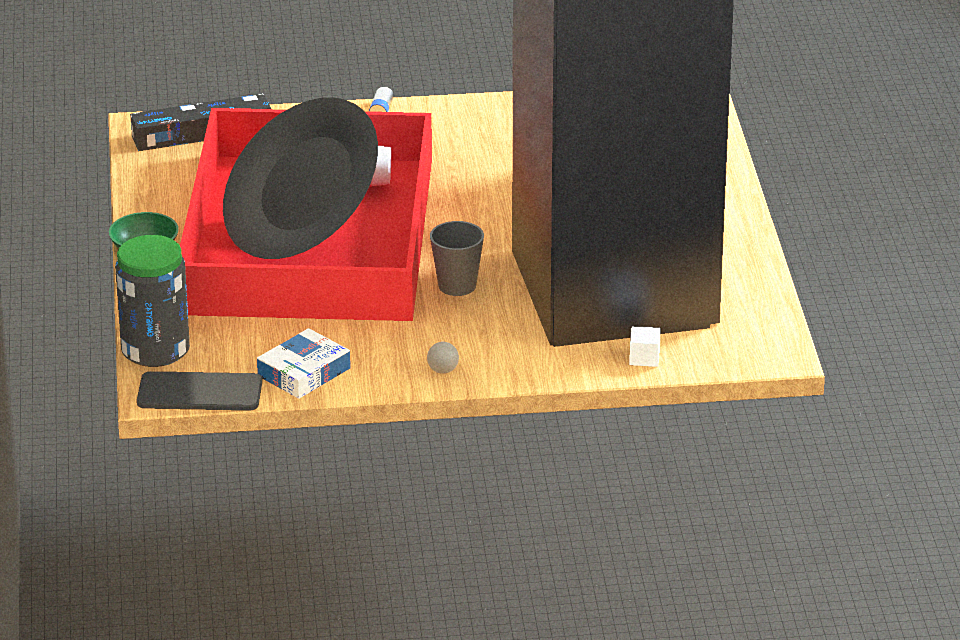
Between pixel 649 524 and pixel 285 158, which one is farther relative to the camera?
pixel 649 524

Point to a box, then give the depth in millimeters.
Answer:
(183,122), 4748 millimeters

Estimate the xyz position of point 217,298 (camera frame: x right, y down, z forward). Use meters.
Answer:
(-0.334, -0.027, 4.393)

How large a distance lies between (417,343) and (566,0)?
1.718 feet

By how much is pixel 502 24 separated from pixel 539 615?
5.798 feet

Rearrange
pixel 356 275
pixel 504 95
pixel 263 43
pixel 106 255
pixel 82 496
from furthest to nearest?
pixel 263 43
pixel 106 255
pixel 82 496
pixel 504 95
pixel 356 275

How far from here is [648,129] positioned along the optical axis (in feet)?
13.780

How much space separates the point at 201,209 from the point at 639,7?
2.466 ft

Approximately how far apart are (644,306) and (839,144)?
5.869 ft

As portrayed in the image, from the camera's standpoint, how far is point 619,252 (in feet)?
14.074

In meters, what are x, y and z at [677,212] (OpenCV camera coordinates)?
(0.244, -0.133, 4.275)

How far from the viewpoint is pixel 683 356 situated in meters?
4.329

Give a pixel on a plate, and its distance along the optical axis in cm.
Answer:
(300, 178), 450.3 cm

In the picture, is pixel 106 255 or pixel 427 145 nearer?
pixel 427 145

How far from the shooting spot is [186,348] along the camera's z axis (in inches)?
170.19

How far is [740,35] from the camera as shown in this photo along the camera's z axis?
638.7 centimetres

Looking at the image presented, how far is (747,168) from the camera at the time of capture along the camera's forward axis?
15.454 ft

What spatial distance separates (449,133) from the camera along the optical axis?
4.791 meters

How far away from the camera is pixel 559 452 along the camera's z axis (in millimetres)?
5285
